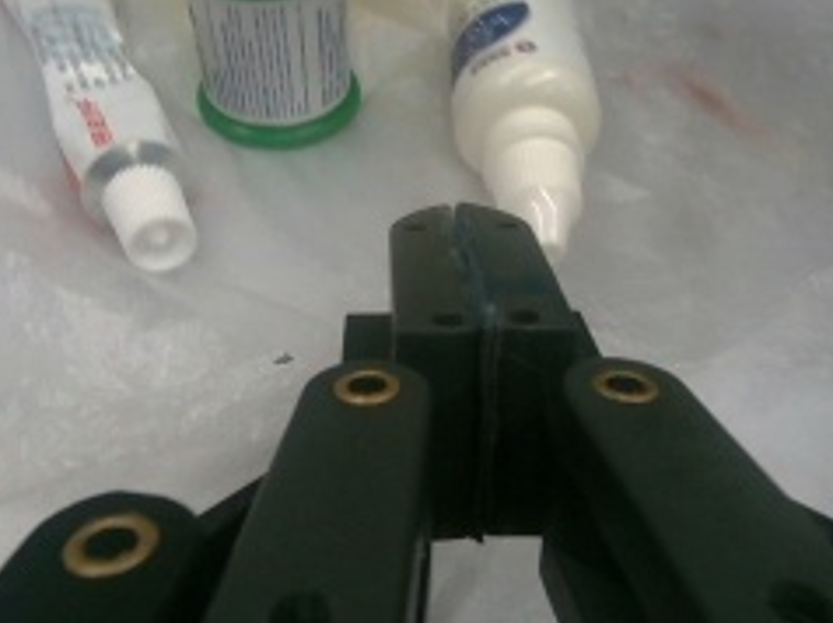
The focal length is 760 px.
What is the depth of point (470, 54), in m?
0.17
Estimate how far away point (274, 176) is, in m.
0.17
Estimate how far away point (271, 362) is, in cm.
14.1
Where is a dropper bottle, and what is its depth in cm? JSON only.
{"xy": [512, 75], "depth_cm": 16.1}
